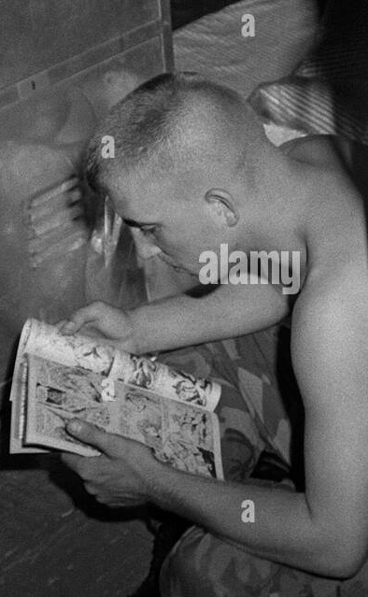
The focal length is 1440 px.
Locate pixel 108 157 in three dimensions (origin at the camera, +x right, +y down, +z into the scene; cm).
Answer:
(-9, -18, 183)

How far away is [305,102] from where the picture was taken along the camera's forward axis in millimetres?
2565

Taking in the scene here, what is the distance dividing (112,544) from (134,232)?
495mm

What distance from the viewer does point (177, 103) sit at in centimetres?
182

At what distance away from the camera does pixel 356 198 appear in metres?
1.86

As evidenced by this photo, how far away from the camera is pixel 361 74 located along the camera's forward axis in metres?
2.67

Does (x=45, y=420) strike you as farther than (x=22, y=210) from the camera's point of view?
No

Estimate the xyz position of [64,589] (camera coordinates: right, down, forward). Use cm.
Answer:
(-18, 44, 218)

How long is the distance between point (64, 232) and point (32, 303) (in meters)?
0.14

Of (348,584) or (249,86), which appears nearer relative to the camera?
(348,584)

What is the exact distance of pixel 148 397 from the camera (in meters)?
2.01

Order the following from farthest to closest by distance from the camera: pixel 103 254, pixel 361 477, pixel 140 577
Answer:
1. pixel 103 254
2. pixel 140 577
3. pixel 361 477

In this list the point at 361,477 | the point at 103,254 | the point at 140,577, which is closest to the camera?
the point at 361,477

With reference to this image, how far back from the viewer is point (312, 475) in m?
1.77

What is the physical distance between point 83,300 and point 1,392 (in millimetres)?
236

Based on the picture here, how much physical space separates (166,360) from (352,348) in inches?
23.6

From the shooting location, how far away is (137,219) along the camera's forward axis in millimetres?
1840

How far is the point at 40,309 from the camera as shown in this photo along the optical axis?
2.55 meters

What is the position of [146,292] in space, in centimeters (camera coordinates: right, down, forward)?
(-7, -1, 272)

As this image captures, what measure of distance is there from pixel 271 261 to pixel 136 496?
1.22 ft

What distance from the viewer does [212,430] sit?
2.04 meters

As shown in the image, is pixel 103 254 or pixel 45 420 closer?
pixel 45 420

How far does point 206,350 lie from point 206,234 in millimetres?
439
